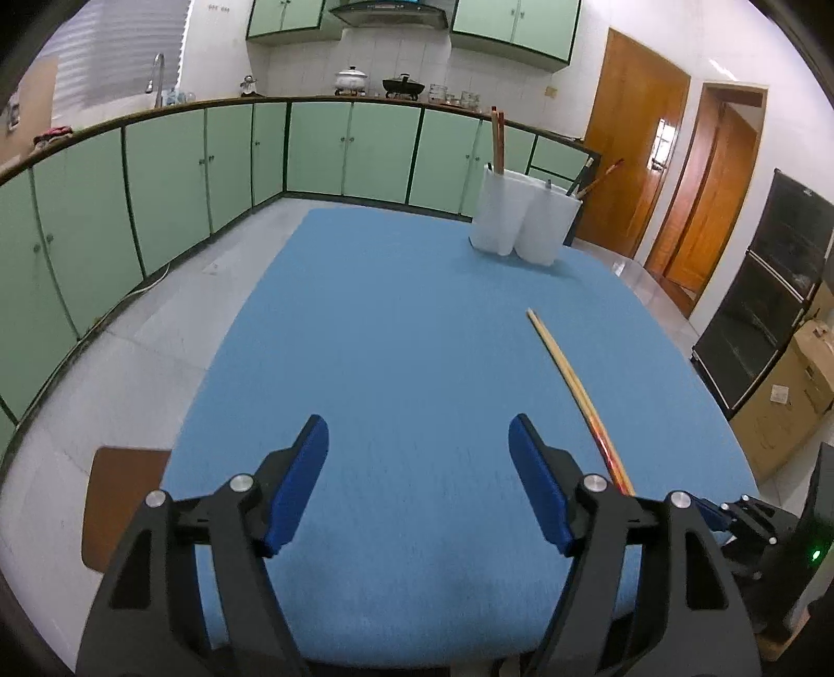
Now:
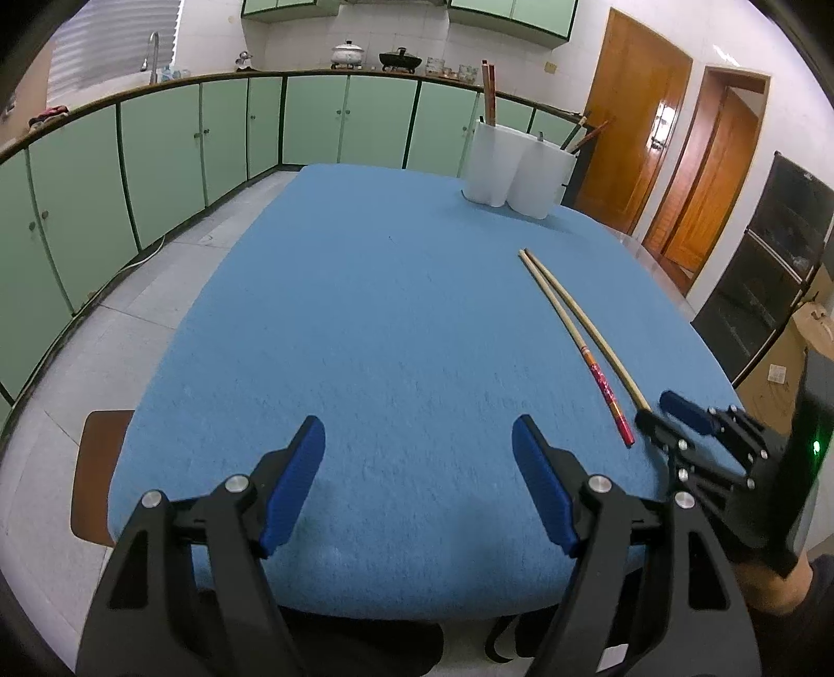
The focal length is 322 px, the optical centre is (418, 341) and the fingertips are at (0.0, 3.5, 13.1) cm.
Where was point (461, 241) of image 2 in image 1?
[469, 301]
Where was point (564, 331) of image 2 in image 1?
[567, 391]
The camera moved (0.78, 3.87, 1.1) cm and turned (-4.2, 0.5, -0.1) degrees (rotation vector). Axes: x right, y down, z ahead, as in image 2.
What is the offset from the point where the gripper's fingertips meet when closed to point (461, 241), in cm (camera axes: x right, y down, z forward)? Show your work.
Match in image 1: (469, 301)
Lens distortion: too large to triangulate
Estimated depth ~ 33.1 cm
Right of the camera ~ 4.5 cm
Down from the camera ~ -10.7 cm
From the fingertips = (right, down, depth) - fingertips = (4.5, -10.7, 33.1) - (0.0, 3.5, 13.1) = (4.5, -14.2, 20.0) cm
Is that point where the fingertips would close? no
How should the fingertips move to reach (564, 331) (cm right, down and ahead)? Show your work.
Match in image 1: (567, 391)
Lens distortion: too large to triangulate
Estimated depth ~ 25.1 cm
Right of the camera ~ 12.2 cm
Down from the camera ~ -0.8 cm
From the fingertips = (right, down, depth) - fingertips = (12.2, -0.8, 25.1) - (0.0, 3.5, 13.1) = (12.2, -4.3, 12.0) cm
Is that point where the fingertips would close? no
